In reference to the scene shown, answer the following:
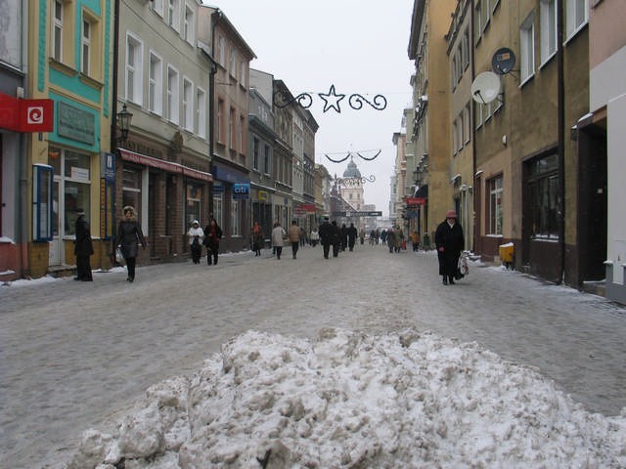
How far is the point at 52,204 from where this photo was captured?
14.6m

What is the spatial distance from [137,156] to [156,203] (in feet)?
9.56

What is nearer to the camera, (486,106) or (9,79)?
(9,79)

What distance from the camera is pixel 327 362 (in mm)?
3479

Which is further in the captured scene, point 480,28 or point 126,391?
point 480,28

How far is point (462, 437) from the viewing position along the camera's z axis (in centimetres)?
286

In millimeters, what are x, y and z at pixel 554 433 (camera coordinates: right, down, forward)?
(1114, 920, 2932)

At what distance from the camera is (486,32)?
2150cm

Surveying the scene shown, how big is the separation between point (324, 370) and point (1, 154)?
12.3 meters

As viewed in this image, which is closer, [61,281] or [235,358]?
[235,358]

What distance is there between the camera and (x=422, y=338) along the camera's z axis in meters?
4.09

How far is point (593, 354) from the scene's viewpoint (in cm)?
630

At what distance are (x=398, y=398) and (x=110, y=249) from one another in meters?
15.7

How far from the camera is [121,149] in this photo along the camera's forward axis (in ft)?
59.7

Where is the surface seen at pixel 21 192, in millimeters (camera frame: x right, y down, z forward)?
(-6210, -884, 13492)

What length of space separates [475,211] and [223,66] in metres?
13.8

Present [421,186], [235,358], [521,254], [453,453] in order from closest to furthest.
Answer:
[453,453] < [235,358] < [521,254] < [421,186]

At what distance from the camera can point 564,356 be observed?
618cm

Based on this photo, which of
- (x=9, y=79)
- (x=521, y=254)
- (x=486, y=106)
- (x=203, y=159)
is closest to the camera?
(x=9, y=79)

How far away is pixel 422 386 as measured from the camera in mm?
3191

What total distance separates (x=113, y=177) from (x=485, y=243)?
1254cm

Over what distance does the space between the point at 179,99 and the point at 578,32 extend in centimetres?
1567

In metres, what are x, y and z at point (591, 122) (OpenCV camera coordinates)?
(4.81, -1.93, 10.95)
